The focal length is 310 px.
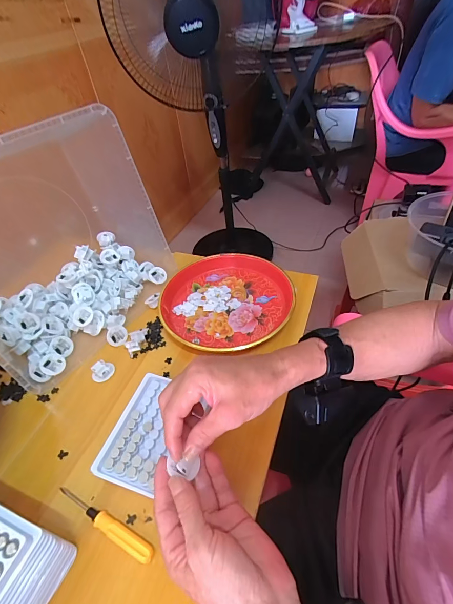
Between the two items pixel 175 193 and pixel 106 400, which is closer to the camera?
pixel 106 400

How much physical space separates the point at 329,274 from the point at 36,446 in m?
1.089

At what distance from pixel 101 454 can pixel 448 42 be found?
44.02 inches

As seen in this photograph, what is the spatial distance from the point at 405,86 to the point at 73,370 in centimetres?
112.8

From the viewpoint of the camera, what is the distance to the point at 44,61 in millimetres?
691

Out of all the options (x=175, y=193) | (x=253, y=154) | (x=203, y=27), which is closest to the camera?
(x=203, y=27)

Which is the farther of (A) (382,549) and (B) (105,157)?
(B) (105,157)

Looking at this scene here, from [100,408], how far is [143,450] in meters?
0.105

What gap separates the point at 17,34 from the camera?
63.9 centimetres

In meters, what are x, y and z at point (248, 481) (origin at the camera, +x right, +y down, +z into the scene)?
(0.024, 0.199, 0.347)

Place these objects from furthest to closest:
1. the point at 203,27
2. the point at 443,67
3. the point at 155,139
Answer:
the point at 155,139 → the point at 443,67 → the point at 203,27

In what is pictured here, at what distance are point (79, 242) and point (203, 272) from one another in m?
0.227

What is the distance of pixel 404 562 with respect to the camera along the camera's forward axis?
0.905ft

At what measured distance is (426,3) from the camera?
1026 mm

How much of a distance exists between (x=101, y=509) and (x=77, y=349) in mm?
231

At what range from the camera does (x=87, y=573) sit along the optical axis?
304 mm

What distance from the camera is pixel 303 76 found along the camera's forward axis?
1.434 meters

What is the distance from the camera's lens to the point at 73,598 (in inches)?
11.50

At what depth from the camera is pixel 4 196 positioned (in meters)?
0.462

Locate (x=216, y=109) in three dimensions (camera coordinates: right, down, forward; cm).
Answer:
(-2.8, -53.1, 86.3)

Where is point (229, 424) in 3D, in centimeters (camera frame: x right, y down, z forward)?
(0.3, 11.4, 29.0)

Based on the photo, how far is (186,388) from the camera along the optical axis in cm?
28.8

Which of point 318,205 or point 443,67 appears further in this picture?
point 318,205
